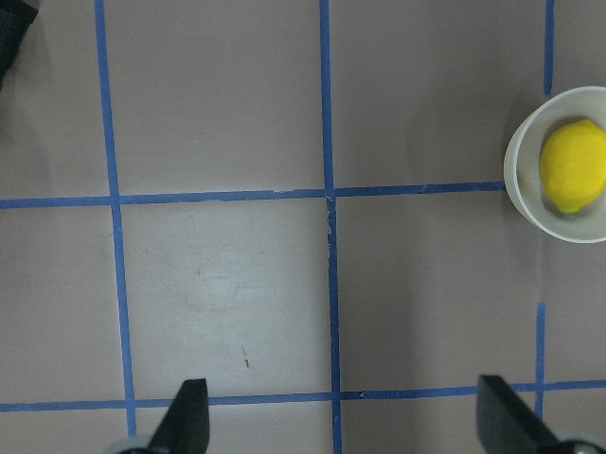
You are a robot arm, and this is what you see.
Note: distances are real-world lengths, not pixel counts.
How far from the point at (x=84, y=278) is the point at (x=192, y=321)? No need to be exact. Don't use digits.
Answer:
Thirteen centimetres
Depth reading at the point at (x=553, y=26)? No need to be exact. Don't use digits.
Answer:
Forty-seven centimetres
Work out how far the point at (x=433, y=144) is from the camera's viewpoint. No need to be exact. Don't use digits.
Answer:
Forty-eight centimetres
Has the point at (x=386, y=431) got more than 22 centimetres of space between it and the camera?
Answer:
Yes
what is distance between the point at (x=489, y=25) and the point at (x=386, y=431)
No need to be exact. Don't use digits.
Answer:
Forty-seven centimetres
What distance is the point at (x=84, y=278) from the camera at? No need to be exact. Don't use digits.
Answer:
Forty-nine centimetres
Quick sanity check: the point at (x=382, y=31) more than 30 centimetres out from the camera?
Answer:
Yes
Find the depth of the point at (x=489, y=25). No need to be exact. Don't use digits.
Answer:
Forty-seven centimetres
